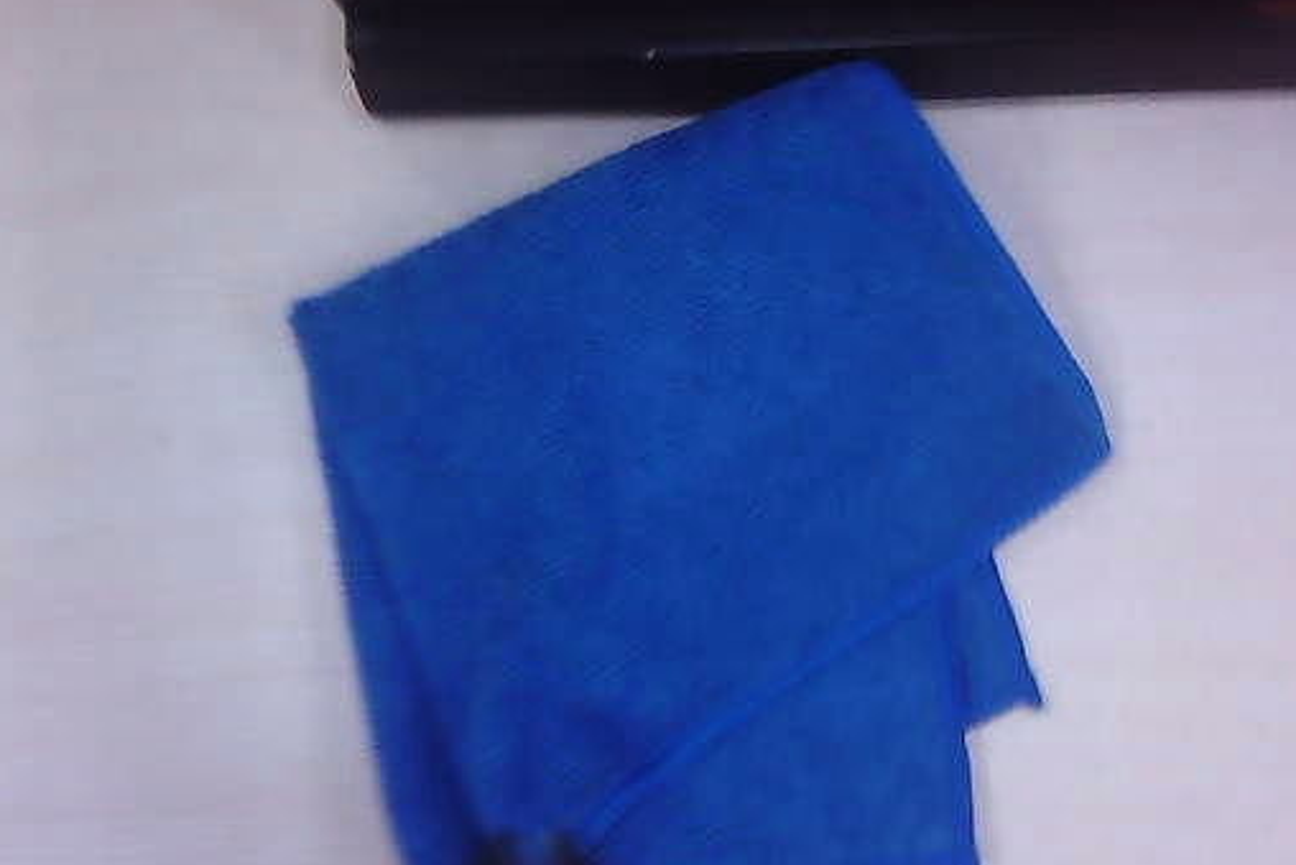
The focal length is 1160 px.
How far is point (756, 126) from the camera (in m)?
0.280
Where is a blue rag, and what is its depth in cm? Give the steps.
Pixel: (690, 514)
Edges: (349, 629), (1106, 426)
Apparent span = √((1106 - 349)² + (629 - 426)²) = 784 px
Actual span ≈ 19.2 cm
Distance from the camera = focal length × actual span / apparent span = 1160 × 19.2 / 784 = 28.4 cm
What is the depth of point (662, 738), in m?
0.275
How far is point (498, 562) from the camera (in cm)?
27.8
